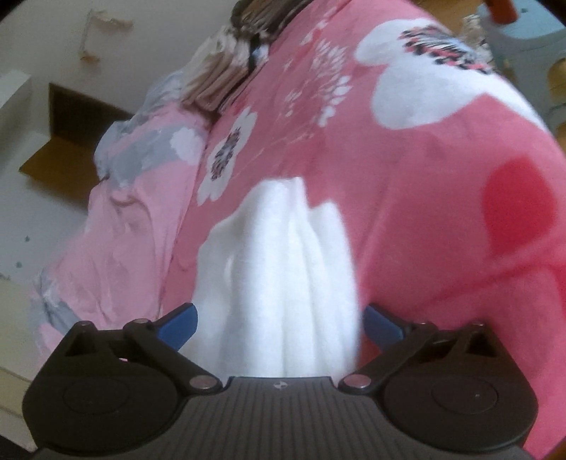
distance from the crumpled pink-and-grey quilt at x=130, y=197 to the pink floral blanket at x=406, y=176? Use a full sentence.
The crumpled pink-and-grey quilt at x=130, y=197 and the pink floral blanket at x=406, y=176 are 29.6 inches apart.
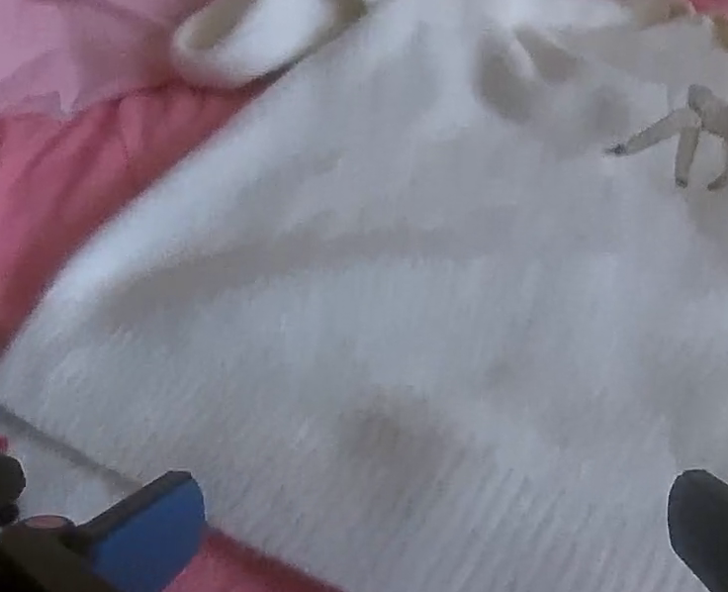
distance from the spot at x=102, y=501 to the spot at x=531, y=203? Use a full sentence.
The spot at x=102, y=501 and the spot at x=531, y=203 are 9.3 inches apart.
